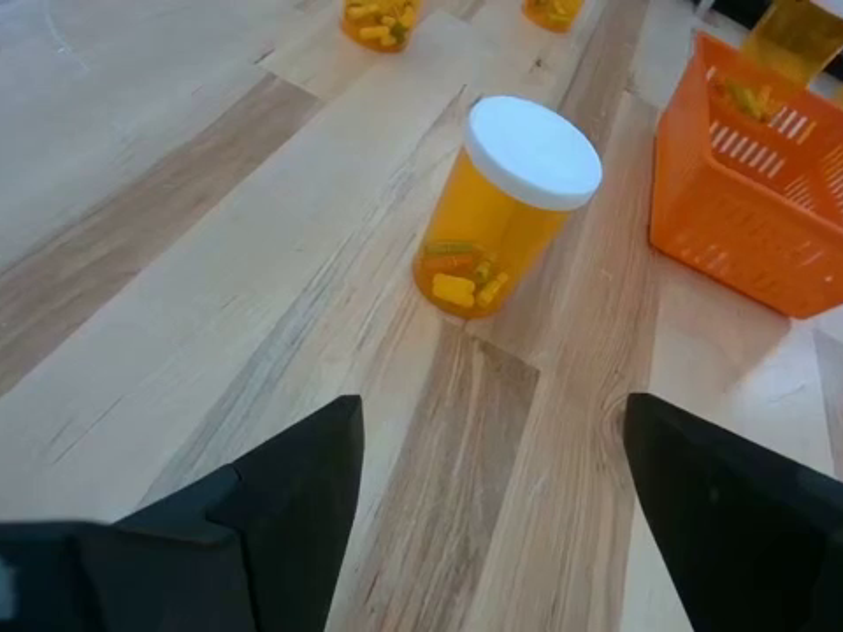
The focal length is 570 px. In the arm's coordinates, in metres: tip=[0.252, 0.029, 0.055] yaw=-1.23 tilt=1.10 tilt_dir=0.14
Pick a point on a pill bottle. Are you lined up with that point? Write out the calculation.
Pill bottle: at (524, 178)
Where the gripper would land if lowered straight down: (399, 539)
Error right in the picture: about 0.010 m
Error up in the picture: about 0.078 m
Picture right, in the arm's axes = (cos(yaw), sin(yaw)) = (cos(-1.23), sin(-1.23)) = (0.334, -0.942)
Picture up, in the arm's axes = (-sin(yaw), cos(yaw)) = (0.942, 0.334)
Move = error right * picture right + error up * picture up = 0.010 * (0.334, -0.942) + 0.078 * (0.942, 0.334) = (0.077, 0.017) m
Target = tip + move = (0.252, 0.029) + (0.077, 0.017) = (0.329, 0.046) m
Length of the move = sqrt(0.077^2 + 0.017^2) = 0.079 m
Lined up (within 0.02 m)? 0.079 >= 0.02, so no
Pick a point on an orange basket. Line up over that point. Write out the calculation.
Orange basket: at (778, 216)
Where the gripper would land if lowered straight down: (399, 539)
Error right in the picture: about 0.139 m
Error up in the picture: about 0.131 m
Picture right, in the arm's axes = (cos(yaw), sin(yaw)) = (cos(-1.23), sin(-1.23)) = (0.334, -0.942)
Picture up, in the arm's axes = (-sin(yaw), cos(yaw)) = (0.942, 0.334)
Move = error right * picture right + error up * picture up = 0.139 * (0.334, -0.942) + 0.131 * (0.942, 0.334) = (0.170, -0.087) m
Target = tip + move = (0.252, 0.029) + (0.170, -0.087) = (0.422, -0.058) m
Length of the move = sqrt(0.170^2 + (-0.087)^2) = 0.191 m
Already lined up (within 0.02 m)? 0.191 >= 0.02, so no
